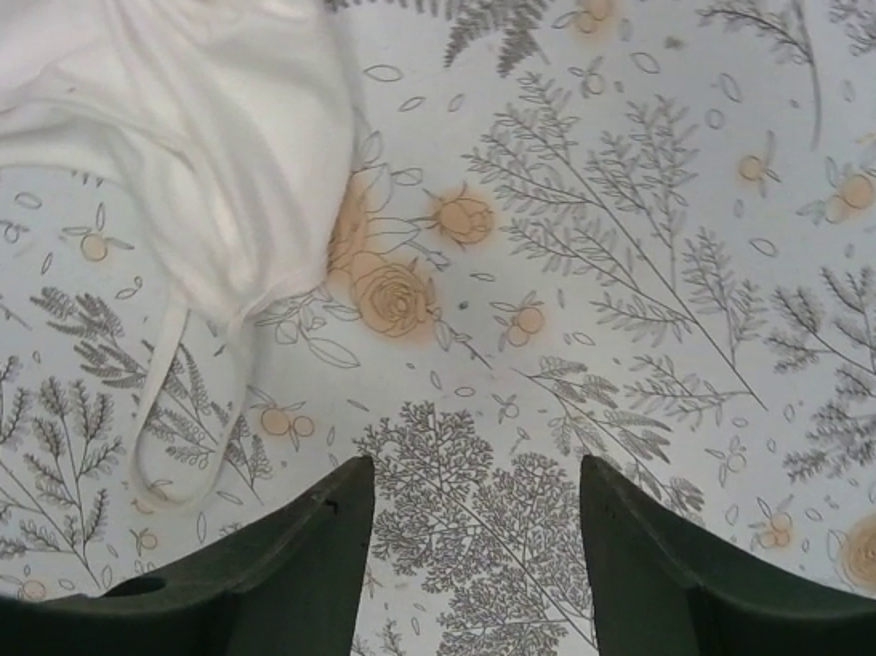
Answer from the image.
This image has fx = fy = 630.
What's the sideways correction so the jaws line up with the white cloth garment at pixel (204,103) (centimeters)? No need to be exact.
Roughly 9 centimeters to the left.
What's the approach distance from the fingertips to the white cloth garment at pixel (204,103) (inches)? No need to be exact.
About 5 inches.
